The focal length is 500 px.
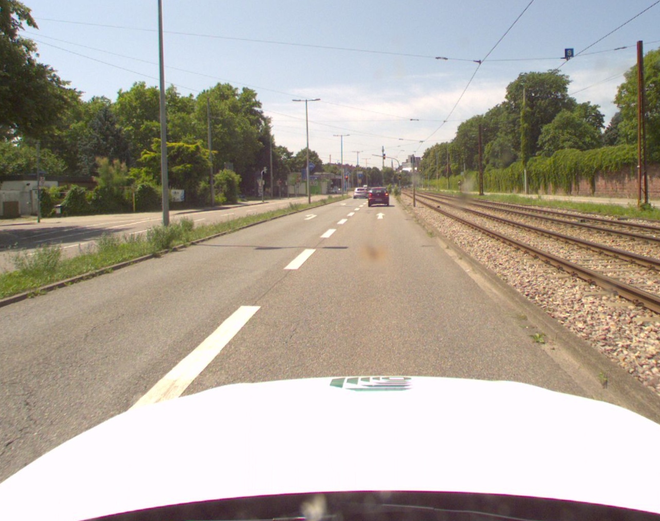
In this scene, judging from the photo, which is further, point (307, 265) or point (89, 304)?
point (307, 265)

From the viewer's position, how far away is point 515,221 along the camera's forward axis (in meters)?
16.9

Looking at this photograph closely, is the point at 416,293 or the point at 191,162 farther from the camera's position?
the point at 191,162

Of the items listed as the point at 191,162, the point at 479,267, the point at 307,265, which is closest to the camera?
the point at 479,267

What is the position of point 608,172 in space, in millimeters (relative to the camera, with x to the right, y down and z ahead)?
(18353, -5694, 31227)

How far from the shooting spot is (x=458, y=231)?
1510 centimetres

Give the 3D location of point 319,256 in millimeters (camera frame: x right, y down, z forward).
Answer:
(-192, -113, 10832)

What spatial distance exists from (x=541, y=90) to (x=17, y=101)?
51.4 meters

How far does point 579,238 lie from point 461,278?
5.01 metres

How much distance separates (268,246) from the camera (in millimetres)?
13108

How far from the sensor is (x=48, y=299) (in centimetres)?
751

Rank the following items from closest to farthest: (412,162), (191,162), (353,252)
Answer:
(353,252), (412,162), (191,162)

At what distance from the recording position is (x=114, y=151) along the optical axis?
242 feet

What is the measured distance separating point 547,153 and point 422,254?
41015 millimetres

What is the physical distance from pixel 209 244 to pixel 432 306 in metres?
9.21

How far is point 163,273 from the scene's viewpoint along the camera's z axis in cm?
940

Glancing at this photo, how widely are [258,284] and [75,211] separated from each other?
1424 inches

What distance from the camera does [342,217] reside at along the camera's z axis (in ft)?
78.8

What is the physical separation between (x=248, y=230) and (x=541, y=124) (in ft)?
152

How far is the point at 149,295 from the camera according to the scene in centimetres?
738

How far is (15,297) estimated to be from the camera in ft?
24.6

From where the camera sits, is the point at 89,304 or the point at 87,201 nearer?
the point at 89,304

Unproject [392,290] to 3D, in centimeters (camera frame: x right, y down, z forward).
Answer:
(91, 39, 721)
